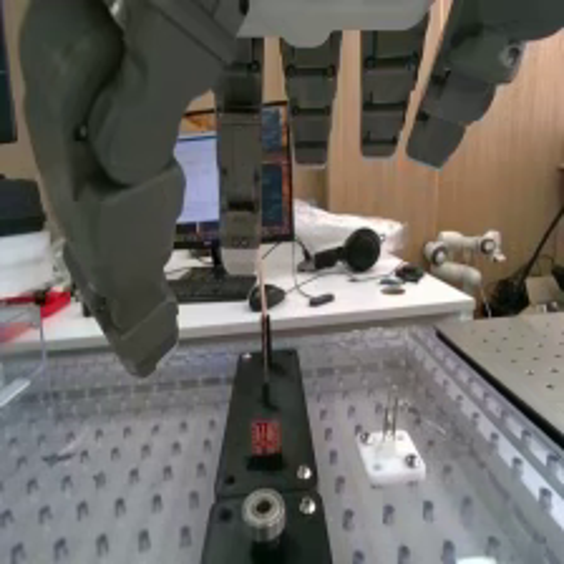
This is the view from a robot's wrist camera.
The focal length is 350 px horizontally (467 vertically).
- How far is the black strip at (265, 462) from where the picture was taken?
A. 238 mm
B. 164 mm
- A
- I want to know how far the spot at pixel (535, 303) is from the camera.
A. 2206 mm
B. 1130 mm
- A
- How far off is the spot at pixel (61, 487) from whoever took this picture?
A. 243 mm
B. 391 mm
C. 94 mm
D. 151 mm
- A
